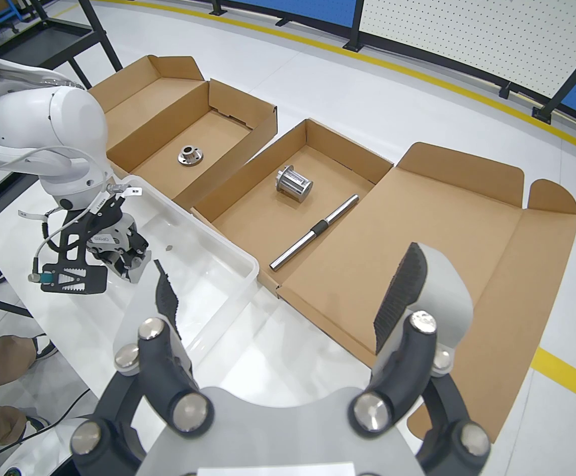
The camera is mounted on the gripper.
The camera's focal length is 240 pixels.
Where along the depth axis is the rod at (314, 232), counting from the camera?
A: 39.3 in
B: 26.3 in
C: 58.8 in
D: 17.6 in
D
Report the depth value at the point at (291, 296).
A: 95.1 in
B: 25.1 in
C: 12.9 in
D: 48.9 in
C
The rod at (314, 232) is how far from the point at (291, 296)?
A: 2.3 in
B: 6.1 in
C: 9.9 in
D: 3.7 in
B
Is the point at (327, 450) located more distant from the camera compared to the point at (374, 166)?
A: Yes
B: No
B
